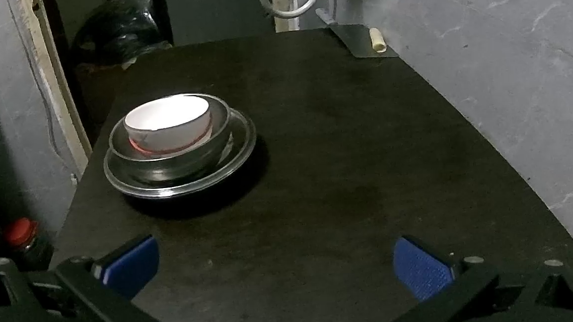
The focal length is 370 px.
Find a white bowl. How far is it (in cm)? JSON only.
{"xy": [165, 125], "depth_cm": 33.3}
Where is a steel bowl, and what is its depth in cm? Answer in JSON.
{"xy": [151, 168], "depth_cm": 33.1}
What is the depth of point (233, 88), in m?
0.556
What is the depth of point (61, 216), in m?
1.247
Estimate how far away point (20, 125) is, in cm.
100.8
